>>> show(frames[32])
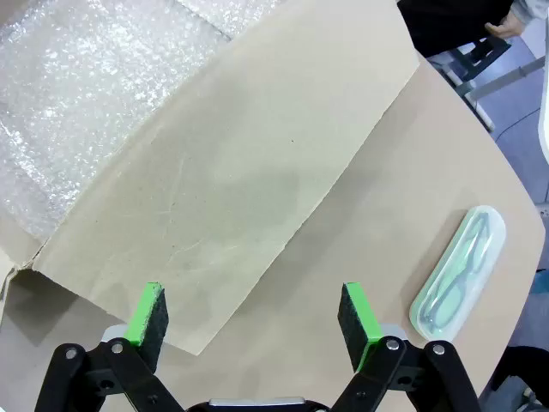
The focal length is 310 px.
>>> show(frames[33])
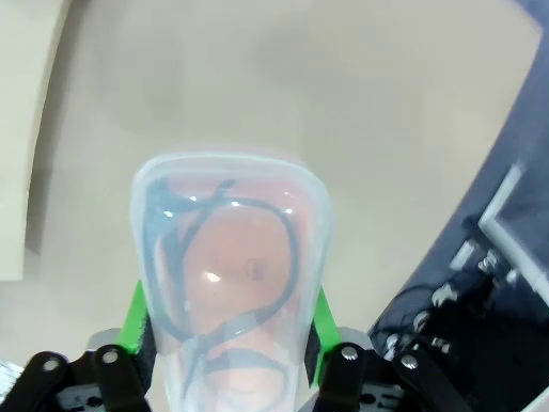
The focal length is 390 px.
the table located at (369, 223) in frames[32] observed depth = 27.1cm
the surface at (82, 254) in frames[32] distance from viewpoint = 13.3cm
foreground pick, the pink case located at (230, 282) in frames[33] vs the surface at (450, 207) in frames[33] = The pink case located at (230, 282) in frames[33]
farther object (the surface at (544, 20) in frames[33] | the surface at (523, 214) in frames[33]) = The surface at (523, 214) in frames[33]
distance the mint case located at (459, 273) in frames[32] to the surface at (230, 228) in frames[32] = 23.2cm
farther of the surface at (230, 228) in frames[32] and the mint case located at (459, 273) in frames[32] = The mint case located at (459, 273) in frames[32]
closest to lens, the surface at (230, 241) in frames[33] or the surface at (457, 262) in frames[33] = The surface at (230, 241) in frames[33]
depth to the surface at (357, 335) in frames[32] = 10.9cm
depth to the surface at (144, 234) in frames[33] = 11.0cm
